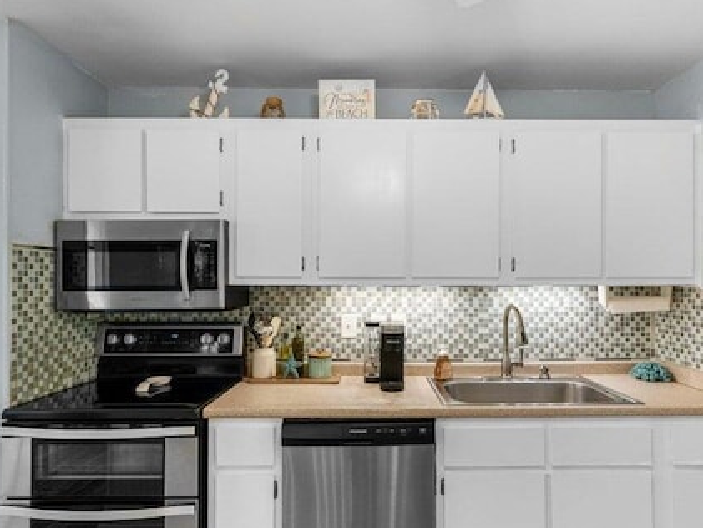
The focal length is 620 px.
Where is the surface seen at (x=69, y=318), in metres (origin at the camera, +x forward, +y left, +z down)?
(2.96, 1.29, 0.25)

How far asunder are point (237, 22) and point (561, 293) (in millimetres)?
1992

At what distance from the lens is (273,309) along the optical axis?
322cm

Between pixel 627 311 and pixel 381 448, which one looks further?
pixel 627 311

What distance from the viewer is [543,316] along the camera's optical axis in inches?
124

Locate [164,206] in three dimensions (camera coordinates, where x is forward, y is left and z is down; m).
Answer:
(2.90, 0.85, -0.26)

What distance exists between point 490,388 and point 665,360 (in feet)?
2.97

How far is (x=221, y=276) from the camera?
2.79 meters

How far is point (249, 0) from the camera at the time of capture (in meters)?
2.27

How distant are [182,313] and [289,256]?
2.39ft

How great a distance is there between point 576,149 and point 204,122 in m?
1.71

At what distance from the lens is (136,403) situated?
2539 millimetres

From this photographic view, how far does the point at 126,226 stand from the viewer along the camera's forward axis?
9.21 ft

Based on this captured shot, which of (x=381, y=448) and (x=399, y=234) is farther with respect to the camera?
(x=399, y=234)

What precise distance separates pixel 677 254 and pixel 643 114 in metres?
0.86

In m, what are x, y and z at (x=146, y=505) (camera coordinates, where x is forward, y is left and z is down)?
(2.39, 0.77, 0.91)

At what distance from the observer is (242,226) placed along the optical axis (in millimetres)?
2874

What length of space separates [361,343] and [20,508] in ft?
5.20

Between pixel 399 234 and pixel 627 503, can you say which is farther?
pixel 399 234

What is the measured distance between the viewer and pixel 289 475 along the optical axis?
2426 millimetres

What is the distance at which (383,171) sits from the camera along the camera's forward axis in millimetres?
2841
